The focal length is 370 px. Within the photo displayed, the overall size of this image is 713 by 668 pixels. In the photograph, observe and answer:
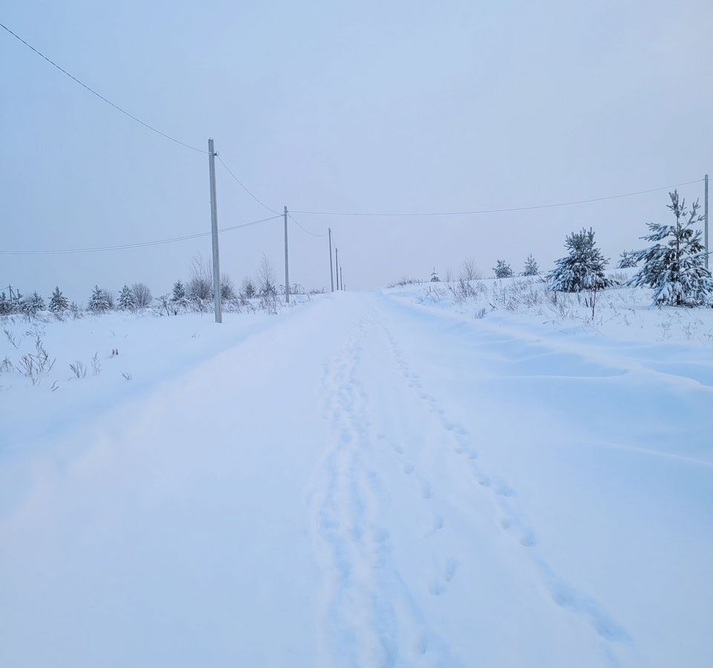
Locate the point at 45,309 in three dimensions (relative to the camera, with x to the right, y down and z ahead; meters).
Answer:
(-35.03, -2.72, 41.34)

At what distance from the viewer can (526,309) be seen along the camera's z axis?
34.7 ft

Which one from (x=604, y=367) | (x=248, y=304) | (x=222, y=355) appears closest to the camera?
(x=604, y=367)

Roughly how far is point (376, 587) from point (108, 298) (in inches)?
2003

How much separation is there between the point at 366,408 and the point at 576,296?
12.7 m

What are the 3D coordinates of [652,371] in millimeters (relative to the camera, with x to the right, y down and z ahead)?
(3239, 411, 4016)

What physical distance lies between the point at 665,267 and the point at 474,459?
1155 cm

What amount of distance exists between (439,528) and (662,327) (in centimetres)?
681

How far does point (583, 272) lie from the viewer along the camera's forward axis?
15.5 m

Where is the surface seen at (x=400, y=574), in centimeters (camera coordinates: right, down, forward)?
(24, 131, 199)

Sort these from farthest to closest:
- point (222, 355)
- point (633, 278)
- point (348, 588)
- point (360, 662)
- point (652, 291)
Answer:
point (652, 291)
point (633, 278)
point (222, 355)
point (348, 588)
point (360, 662)

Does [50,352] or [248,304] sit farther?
[248,304]

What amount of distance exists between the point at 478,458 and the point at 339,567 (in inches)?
63.8

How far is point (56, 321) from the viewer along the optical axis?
16.4 m

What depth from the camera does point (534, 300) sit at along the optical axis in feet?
38.8

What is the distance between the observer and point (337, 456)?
3.34 m

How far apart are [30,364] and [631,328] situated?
10097 millimetres

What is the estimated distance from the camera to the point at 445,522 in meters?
2.40

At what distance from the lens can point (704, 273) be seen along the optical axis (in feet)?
33.9

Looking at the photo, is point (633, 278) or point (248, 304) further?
point (248, 304)

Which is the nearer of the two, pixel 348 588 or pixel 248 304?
pixel 348 588

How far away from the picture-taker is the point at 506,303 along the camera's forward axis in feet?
40.4

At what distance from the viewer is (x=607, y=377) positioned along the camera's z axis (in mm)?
4156
